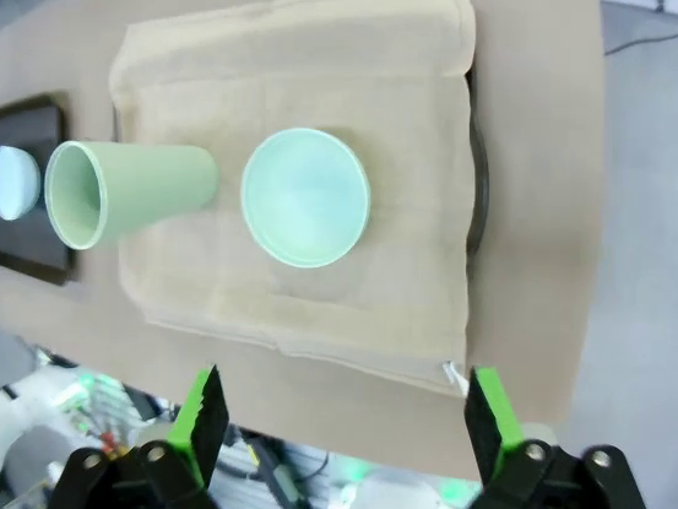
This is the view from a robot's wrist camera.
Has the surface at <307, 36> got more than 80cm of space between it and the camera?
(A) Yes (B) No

(B) No

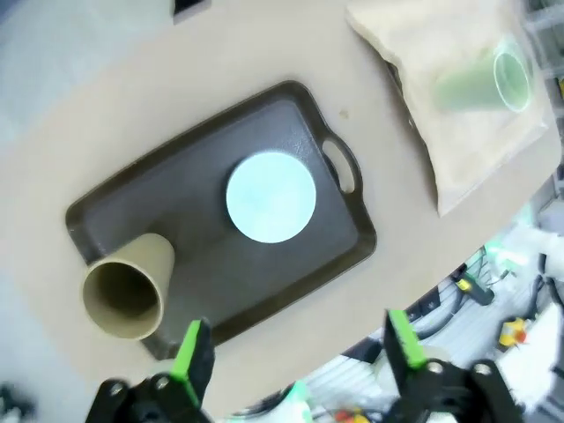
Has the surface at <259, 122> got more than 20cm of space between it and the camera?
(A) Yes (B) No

(A) Yes

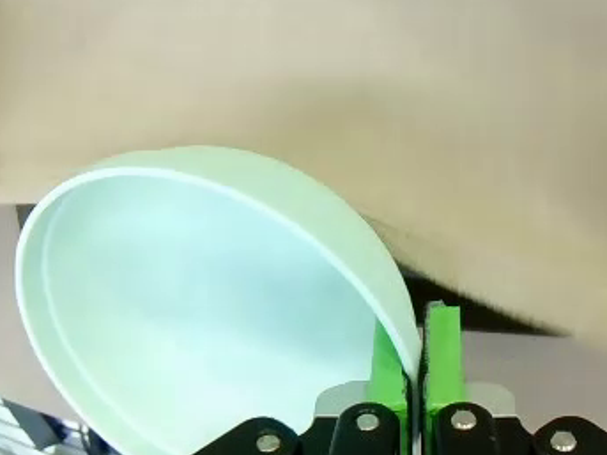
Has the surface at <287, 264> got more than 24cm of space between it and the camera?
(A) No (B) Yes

(A) No

